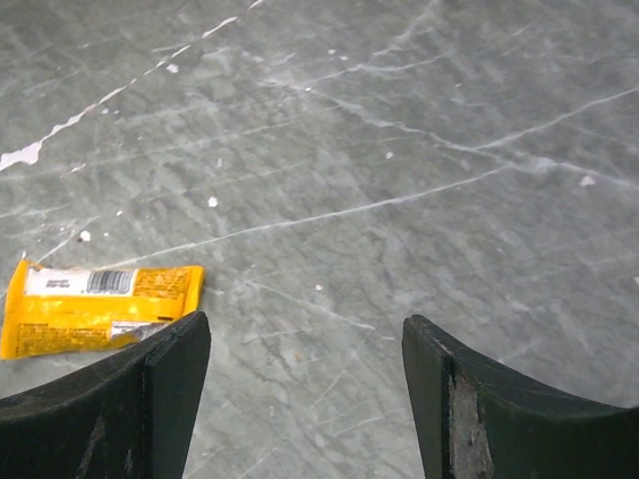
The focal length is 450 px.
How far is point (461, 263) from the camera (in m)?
0.307
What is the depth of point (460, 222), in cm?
31.2
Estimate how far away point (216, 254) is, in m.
0.313
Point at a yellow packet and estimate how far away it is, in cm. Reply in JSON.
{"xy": [58, 310], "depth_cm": 28.8}
